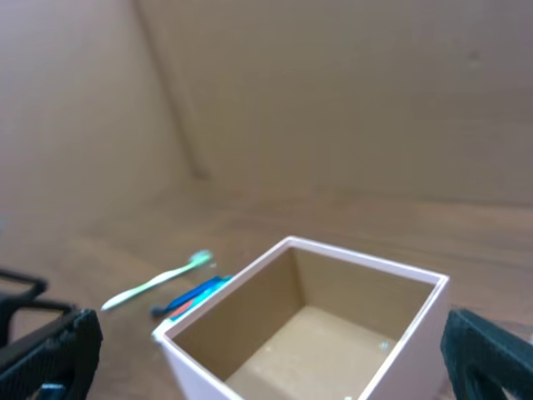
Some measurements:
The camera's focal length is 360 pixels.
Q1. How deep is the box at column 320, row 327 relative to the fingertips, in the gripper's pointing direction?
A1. Around 25.4 centimetres forward.

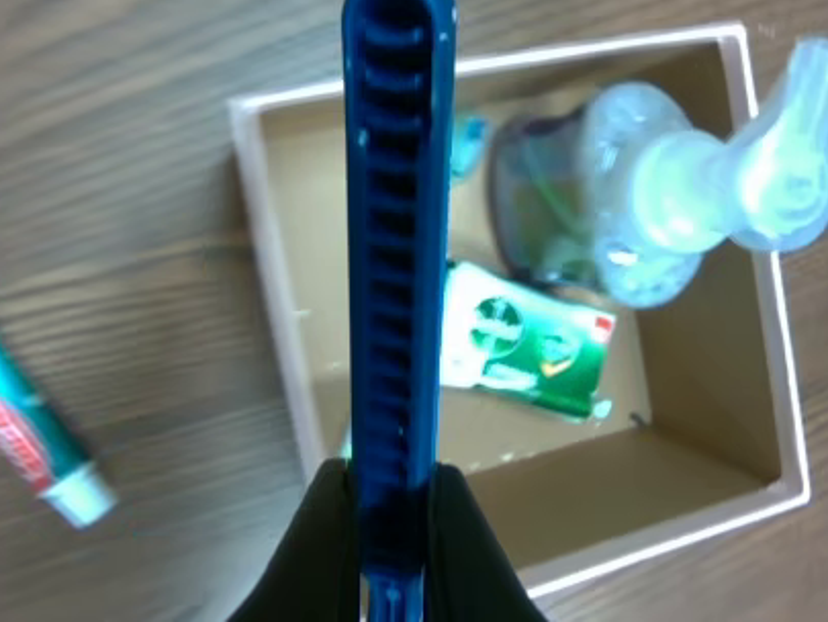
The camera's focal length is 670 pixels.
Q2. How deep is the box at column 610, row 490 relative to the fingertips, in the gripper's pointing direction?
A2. Around 15.3 centimetres forward.

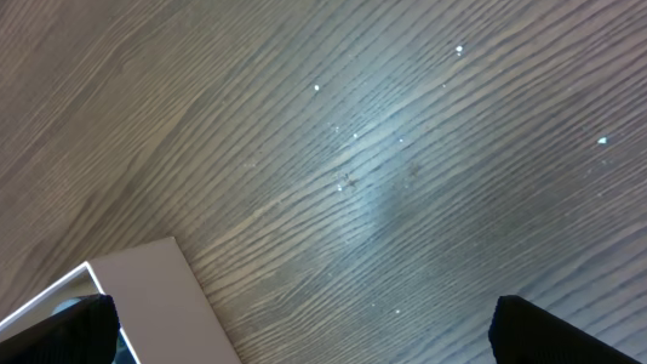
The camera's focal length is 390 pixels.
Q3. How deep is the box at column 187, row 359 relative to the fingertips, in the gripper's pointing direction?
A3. Around 14.7 centimetres forward.

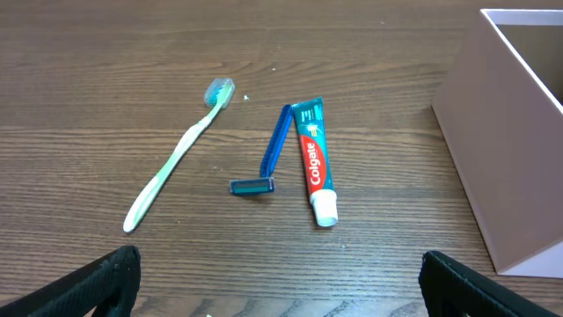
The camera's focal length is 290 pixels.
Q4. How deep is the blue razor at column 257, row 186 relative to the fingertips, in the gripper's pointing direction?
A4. Around 13.5 centimetres forward.

